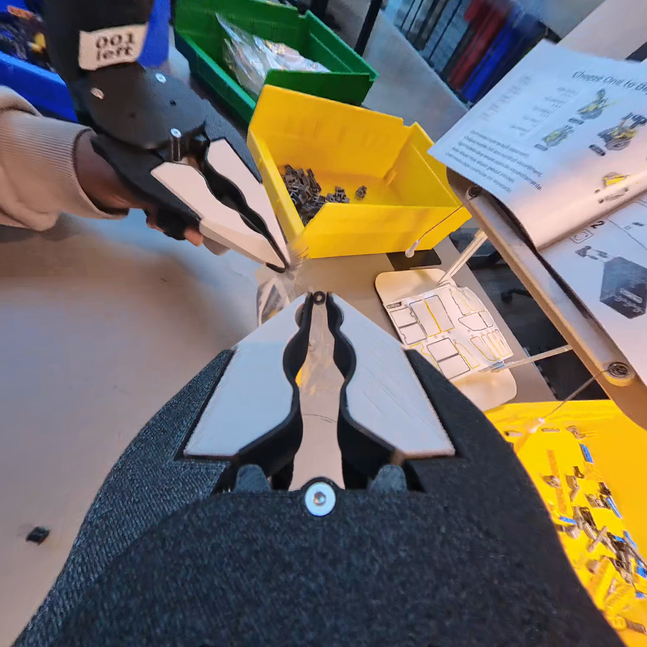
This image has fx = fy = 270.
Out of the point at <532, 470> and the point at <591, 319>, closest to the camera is the point at <591, 319>.
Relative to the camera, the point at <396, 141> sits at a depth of 49 cm.
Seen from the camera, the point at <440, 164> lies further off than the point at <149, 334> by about 19 cm.
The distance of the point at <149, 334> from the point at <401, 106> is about 357 cm.
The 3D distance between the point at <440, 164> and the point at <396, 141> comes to 10 cm.
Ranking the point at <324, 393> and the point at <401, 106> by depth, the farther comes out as the point at <401, 106>.
